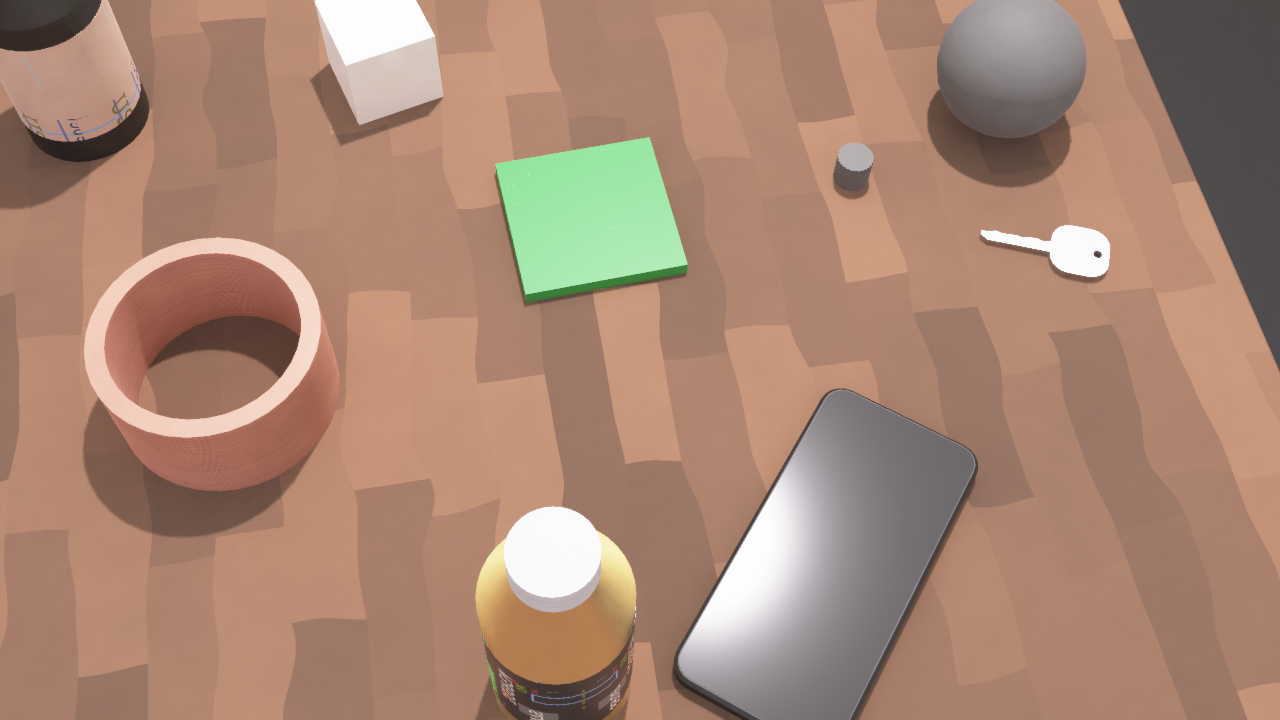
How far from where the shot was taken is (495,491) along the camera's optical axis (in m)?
0.590

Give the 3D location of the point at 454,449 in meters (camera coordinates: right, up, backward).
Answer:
(-0.077, -0.037, -0.599)

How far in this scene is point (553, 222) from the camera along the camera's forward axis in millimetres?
649

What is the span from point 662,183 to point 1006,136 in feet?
0.523

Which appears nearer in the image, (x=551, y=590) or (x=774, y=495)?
(x=551, y=590)

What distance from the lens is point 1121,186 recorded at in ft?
2.213

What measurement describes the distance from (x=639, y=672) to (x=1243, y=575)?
0.803 ft

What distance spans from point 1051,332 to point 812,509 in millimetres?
143

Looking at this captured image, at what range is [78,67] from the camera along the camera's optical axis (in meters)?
0.621

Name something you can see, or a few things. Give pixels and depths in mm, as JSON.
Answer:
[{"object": "tile", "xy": [589, 219], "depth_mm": 651}]

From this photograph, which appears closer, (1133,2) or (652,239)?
(652,239)

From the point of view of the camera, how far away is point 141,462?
593 mm

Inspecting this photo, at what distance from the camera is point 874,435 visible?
597 millimetres

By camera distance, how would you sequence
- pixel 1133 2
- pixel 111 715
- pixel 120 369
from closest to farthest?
pixel 111 715 → pixel 120 369 → pixel 1133 2

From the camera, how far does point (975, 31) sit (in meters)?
0.643

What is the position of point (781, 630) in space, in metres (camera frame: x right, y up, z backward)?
(0.054, -0.103, -0.555)

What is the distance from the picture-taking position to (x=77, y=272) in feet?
2.094

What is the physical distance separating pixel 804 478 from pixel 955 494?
0.200ft
